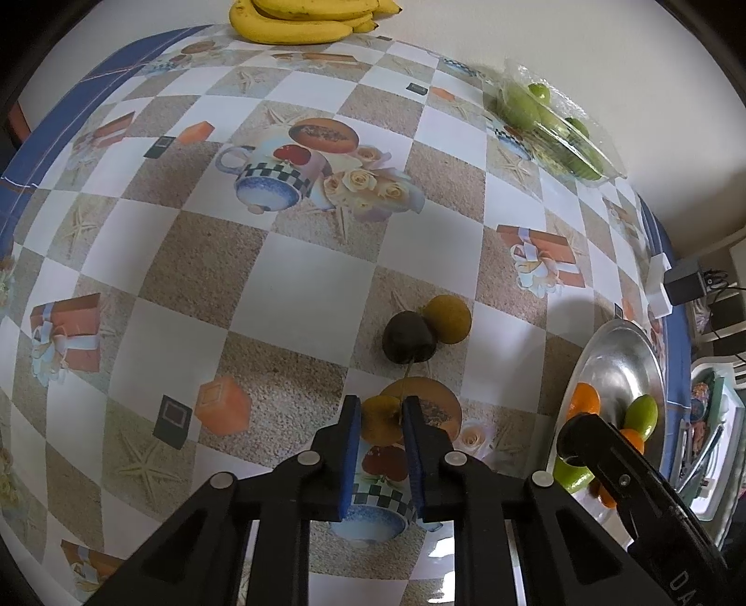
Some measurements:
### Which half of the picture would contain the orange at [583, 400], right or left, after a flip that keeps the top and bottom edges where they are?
left

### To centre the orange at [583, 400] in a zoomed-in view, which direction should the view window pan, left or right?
right

